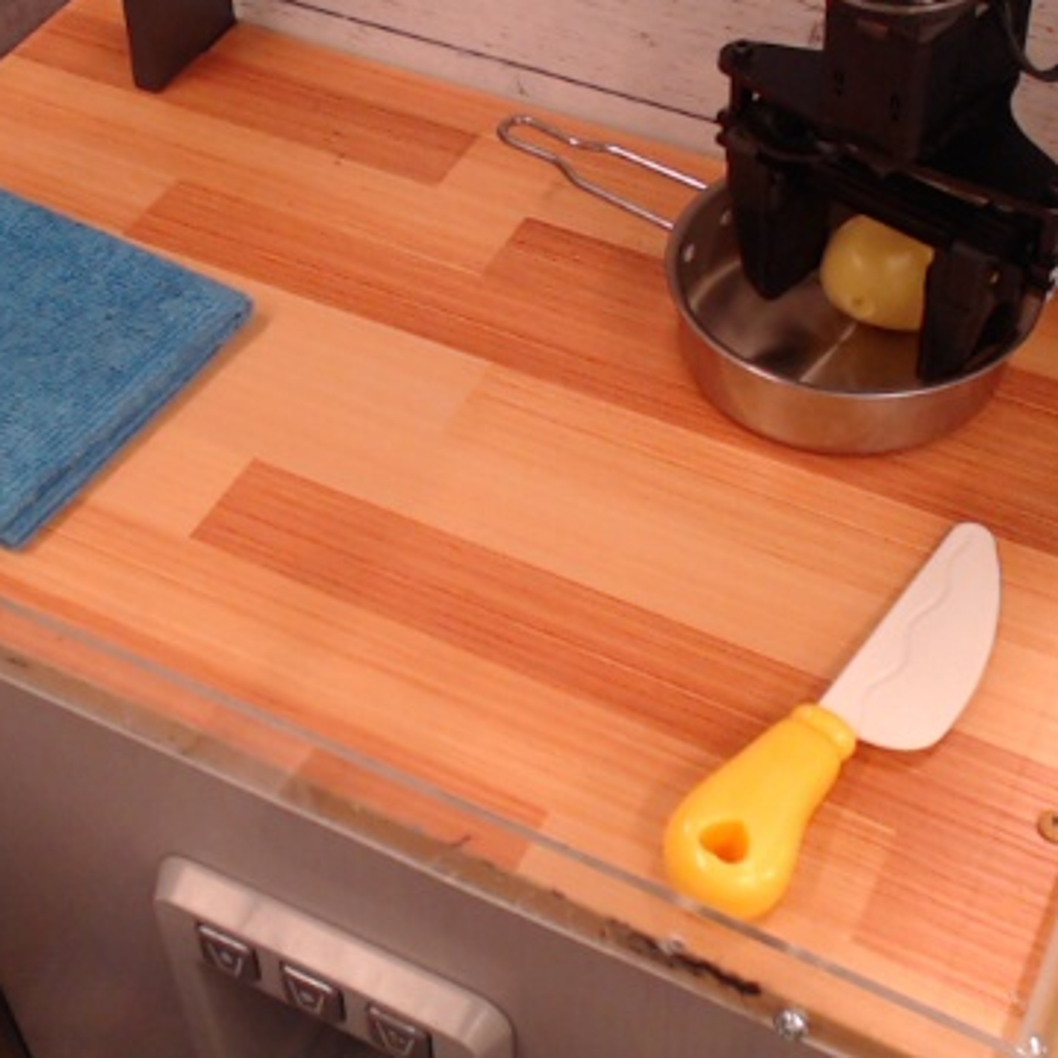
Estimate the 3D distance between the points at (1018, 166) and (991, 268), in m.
0.025
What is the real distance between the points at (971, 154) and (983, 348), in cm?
6.1
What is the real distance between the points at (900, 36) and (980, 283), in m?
0.062
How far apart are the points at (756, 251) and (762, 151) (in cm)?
3.2
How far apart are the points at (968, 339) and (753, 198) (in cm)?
6.8
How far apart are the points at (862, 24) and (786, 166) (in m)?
0.060
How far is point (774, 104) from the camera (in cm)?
46.1
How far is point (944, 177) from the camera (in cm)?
41.8
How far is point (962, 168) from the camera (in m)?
0.419
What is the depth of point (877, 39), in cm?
40.7
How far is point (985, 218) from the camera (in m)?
0.422
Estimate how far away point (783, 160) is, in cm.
46.0
